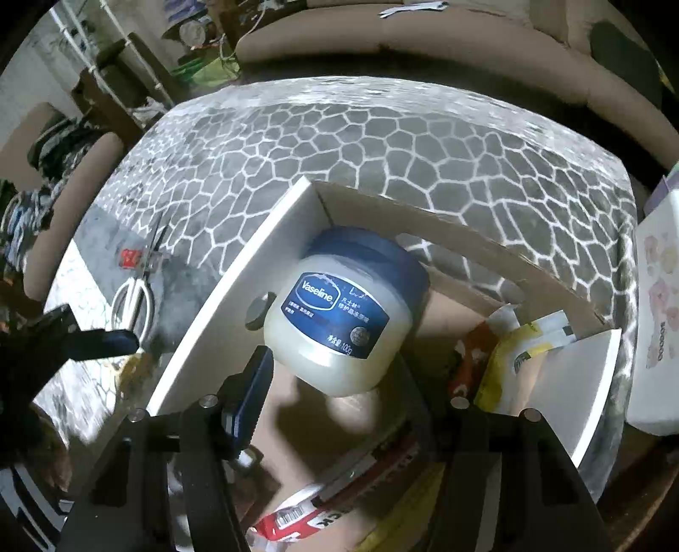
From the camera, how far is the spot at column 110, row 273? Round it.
about 10 in
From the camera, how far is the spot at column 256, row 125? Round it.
about 11 in
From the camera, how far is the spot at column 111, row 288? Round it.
about 9 in
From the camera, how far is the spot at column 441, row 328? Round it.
about 6 in
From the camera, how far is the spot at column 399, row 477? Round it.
about 4 in
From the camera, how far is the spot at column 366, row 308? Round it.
about 4 in
